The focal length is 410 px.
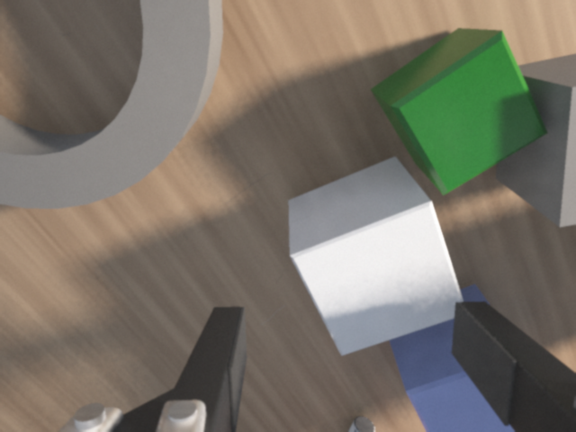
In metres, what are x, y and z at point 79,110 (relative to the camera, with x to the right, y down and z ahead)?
(-0.070, -0.035, 0.138)

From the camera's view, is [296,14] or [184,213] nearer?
[296,14]

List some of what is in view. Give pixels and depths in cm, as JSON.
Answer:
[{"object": "block", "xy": [461, 106], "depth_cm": 10.8}, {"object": "cube", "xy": [373, 256], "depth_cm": 11.6}]

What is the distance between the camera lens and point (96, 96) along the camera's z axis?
0.136 m

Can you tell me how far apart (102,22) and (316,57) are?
0.067 meters

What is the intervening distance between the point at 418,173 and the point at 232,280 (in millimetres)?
83

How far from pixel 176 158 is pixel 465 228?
0.365ft

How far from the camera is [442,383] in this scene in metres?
0.139

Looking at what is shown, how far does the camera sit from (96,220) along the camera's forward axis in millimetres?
156

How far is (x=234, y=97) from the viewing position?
0.449 ft

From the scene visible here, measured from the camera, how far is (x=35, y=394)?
0.640 feet

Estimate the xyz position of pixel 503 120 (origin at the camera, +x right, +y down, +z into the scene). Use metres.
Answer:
(0.057, -0.025, 0.109)

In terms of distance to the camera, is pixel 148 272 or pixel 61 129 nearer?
pixel 61 129

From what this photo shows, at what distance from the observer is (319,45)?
0.427 ft

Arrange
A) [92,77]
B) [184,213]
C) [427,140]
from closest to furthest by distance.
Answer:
[427,140], [92,77], [184,213]

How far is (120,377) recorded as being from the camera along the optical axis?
0.191 metres

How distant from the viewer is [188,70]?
0.110 meters

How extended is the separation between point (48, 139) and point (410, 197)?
116 millimetres
